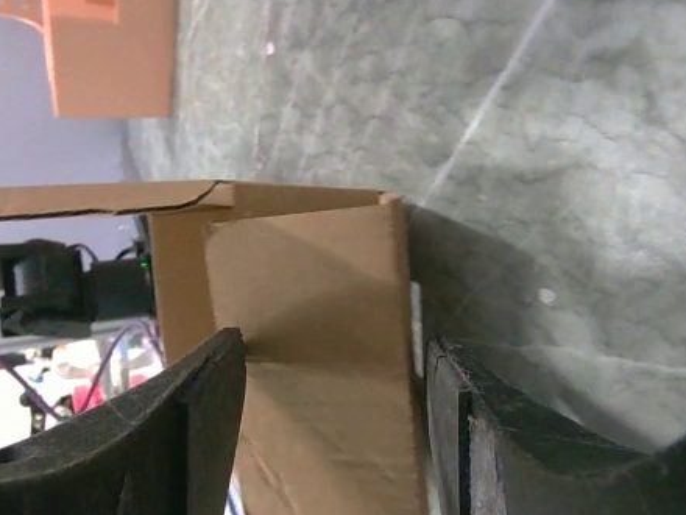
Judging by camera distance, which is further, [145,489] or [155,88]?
[155,88]

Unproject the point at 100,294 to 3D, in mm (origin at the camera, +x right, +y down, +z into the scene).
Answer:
(-231, 35, 589)

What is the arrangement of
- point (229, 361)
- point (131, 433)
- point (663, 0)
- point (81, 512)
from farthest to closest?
point (229, 361)
point (663, 0)
point (131, 433)
point (81, 512)

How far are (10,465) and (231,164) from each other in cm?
31.2

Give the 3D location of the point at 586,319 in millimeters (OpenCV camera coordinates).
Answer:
(53, 13, 131)

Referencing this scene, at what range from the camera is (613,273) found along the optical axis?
0.406 ft

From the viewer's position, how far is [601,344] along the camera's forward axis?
0.421 ft

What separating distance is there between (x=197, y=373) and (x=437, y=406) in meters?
0.046

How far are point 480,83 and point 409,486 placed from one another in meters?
0.105

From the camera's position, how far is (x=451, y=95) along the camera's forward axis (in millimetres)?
168

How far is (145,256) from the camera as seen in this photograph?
0.629m

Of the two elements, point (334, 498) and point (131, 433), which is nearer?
point (131, 433)

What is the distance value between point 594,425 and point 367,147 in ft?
0.396

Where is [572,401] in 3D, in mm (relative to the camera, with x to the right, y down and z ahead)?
(52, 32, 136)

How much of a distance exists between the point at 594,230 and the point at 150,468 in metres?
0.097

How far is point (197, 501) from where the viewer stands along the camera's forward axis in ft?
0.332

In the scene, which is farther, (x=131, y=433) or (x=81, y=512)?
(x=131, y=433)

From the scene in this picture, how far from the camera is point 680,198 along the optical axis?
109 millimetres

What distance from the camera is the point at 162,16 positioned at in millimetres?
468

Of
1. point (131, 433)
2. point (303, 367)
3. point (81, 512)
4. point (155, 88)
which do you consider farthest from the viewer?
point (155, 88)

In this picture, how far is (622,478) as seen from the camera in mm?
41

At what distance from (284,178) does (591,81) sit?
7.23 inches

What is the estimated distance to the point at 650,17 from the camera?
0.364 ft
